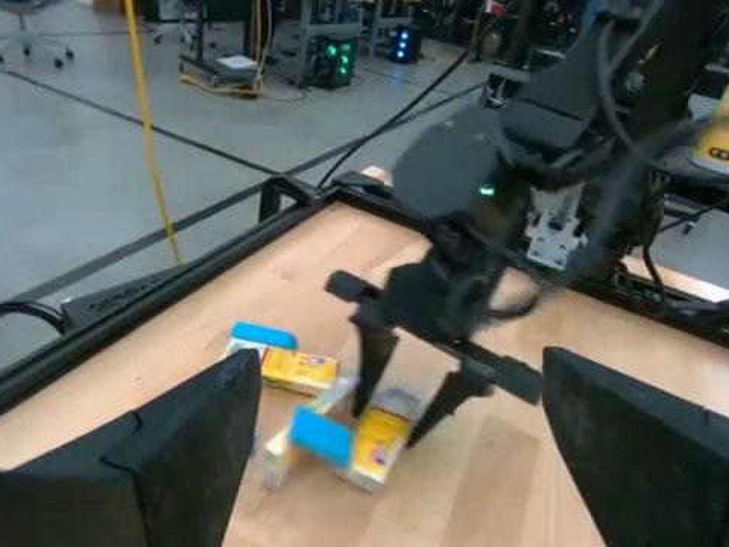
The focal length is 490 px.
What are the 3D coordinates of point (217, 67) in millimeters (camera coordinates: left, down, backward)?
(1241, -1741, -4129)

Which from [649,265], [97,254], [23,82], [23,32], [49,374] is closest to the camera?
[49,374]

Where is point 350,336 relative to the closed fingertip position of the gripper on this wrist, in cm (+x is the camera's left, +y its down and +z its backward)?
(2.1, 4.1, -36.6)

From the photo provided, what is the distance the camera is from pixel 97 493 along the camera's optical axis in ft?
0.16

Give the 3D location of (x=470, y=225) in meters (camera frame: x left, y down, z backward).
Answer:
(-0.064, -0.029, -0.304)

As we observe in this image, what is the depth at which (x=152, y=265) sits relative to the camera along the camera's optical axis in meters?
1.97

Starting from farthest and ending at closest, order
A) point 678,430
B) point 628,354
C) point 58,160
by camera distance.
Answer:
point 58,160 > point 628,354 > point 678,430

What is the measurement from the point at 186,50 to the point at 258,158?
2.50m

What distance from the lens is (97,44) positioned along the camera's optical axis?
466.7 cm

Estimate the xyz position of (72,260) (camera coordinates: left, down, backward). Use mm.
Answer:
(1154, -51, -1899)

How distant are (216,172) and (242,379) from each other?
9.592ft

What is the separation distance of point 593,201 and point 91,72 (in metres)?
4.44

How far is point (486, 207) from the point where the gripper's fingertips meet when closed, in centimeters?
20.9

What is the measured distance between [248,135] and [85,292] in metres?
1.93

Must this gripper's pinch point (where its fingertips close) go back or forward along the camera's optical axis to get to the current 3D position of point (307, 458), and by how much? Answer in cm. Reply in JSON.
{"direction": "forward", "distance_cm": 24.3}

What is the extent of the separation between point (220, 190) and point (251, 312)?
2.31 metres

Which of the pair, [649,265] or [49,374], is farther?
[649,265]

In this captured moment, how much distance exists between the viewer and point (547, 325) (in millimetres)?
555

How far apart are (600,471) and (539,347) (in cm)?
45.6

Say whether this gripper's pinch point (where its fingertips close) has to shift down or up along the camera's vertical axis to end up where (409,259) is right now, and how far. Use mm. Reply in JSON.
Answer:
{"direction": "up", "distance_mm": 38}

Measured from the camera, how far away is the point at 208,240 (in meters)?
2.20

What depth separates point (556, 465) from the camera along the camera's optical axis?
0.39 meters

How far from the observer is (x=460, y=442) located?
0.39 m

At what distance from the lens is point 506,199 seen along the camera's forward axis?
318 mm

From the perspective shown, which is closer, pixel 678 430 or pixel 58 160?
pixel 678 430

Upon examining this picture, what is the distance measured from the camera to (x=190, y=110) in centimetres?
361.4

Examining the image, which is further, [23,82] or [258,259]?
[23,82]
